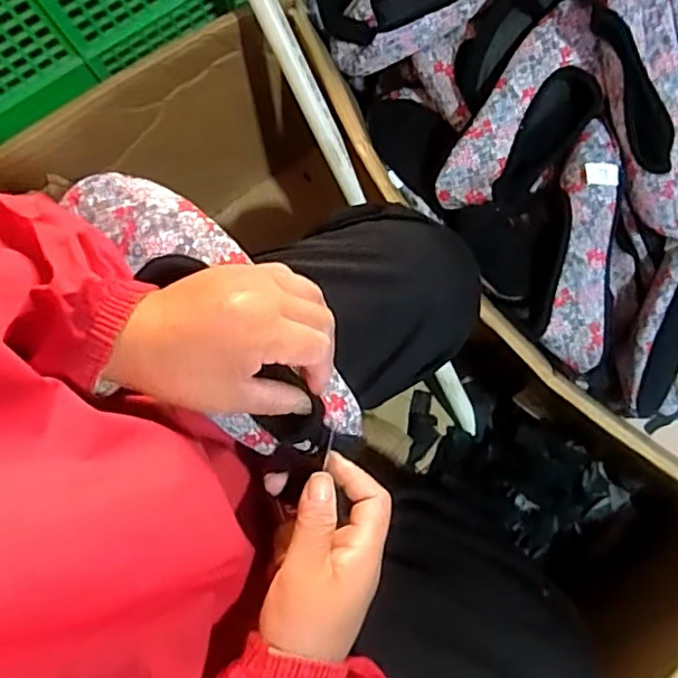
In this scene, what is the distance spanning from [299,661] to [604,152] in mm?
530

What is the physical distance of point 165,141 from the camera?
29.20 inches

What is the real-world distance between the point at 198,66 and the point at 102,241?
1.265 feet

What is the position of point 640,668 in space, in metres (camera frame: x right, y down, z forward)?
(0.263, 0.287, 0.544)

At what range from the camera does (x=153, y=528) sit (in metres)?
0.301

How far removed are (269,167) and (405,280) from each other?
476mm

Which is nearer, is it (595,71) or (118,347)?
(118,347)

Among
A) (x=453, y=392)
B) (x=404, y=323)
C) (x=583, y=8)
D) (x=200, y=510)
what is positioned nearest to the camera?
(x=200, y=510)

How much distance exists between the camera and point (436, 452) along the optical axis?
2.736ft

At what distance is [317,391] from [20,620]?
0.660ft

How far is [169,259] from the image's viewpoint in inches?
16.67

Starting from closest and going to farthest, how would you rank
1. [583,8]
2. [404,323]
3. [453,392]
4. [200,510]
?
[200,510]
[404,323]
[583,8]
[453,392]

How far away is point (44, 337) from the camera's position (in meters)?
0.333

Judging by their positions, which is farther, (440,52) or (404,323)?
(440,52)

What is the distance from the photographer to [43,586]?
24.3cm

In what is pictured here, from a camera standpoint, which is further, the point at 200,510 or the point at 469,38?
the point at 469,38

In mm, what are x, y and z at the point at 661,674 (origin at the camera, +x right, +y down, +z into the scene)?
(273, 282, 525)

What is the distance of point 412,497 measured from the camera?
59.3 centimetres

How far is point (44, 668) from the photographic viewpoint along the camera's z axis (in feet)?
0.908

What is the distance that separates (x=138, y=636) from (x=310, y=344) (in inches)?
6.97

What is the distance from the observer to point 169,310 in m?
0.360

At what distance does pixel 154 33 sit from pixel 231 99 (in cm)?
10.7

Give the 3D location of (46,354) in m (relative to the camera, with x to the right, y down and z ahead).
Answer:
(-0.150, 0.008, 0.336)
